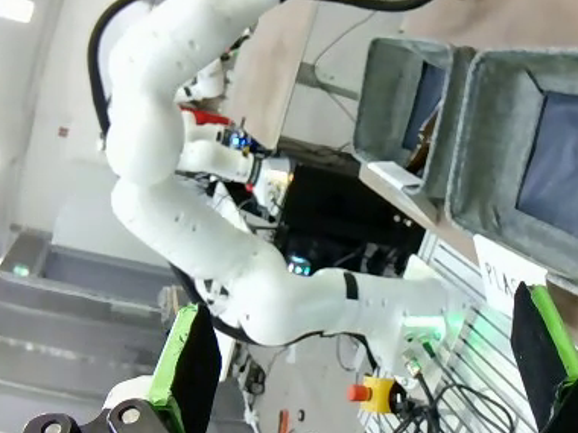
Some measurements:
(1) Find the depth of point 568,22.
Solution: around 62 cm
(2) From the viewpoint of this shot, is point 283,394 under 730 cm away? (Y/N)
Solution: Y
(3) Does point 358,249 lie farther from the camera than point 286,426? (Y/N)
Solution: N
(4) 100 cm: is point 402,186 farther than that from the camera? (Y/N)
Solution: N
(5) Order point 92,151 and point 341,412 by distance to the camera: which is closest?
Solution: point 341,412
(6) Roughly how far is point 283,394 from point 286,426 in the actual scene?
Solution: around 25 cm
